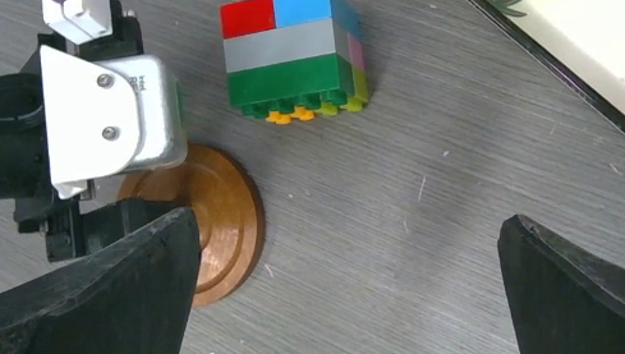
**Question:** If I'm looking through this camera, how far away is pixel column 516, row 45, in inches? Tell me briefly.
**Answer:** Roughly 12.4 inches.

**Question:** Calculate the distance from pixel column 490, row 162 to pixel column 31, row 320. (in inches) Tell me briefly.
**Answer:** 11.1 inches or so.

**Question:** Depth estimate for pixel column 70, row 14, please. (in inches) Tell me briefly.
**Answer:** Close to 7.6 inches.

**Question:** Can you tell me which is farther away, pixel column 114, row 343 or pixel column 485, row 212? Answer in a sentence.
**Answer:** My answer is pixel column 485, row 212.

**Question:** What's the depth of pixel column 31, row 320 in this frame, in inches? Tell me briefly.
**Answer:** About 3.2 inches from the camera.

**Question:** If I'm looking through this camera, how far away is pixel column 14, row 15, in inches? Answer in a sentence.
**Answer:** The camera is 17.3 inches from pixel column 14, row 15.

